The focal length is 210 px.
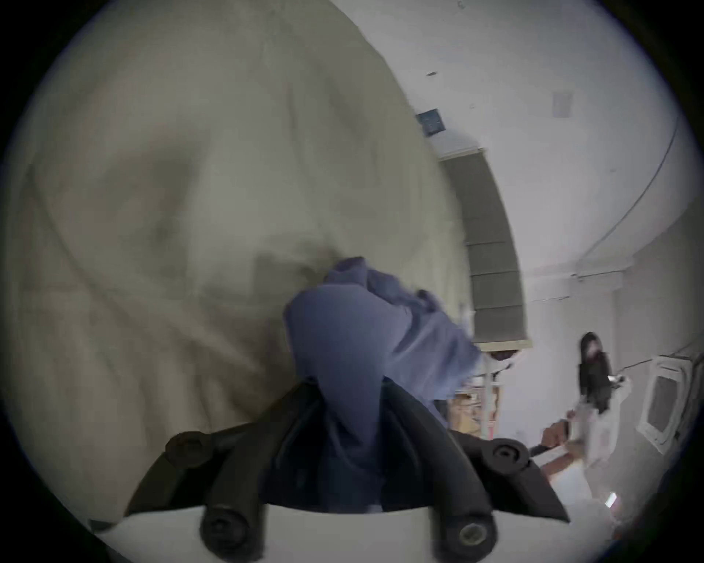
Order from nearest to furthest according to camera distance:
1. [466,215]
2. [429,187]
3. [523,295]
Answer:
[429,187] → [523,295] → [466,215]

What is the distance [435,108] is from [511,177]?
3.022ft

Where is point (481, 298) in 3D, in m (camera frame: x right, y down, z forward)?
(0.604, 0.077, 0.850)

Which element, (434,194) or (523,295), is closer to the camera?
(434,194)

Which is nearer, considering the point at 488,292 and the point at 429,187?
the point at 429,187

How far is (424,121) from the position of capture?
91.5 centimetres

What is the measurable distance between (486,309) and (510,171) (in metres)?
1.198

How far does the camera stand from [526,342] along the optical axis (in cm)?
69.9

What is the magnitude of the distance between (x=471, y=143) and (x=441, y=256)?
1135 millimetres

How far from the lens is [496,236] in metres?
0.858

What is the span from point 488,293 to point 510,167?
1109 millimetres

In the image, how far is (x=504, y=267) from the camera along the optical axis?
2.677 ft

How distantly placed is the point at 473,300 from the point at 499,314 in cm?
14.6

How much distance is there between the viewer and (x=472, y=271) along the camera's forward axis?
35.16 inches

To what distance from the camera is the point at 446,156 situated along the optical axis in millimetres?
1097

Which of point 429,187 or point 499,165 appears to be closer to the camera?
point 429,187

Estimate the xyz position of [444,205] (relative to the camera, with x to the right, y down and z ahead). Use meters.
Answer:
(0.315, -0.265, 0.636)

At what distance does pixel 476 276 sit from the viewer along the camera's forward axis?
2.897ft

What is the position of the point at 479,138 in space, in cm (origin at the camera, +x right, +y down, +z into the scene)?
(80.4, -91.6, 94.6)

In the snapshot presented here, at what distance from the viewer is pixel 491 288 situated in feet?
2.737

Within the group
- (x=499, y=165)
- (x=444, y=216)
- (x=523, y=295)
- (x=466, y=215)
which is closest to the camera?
(x=444, y=216)

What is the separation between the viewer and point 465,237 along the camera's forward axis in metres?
0.934

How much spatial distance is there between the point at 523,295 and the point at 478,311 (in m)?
0.238
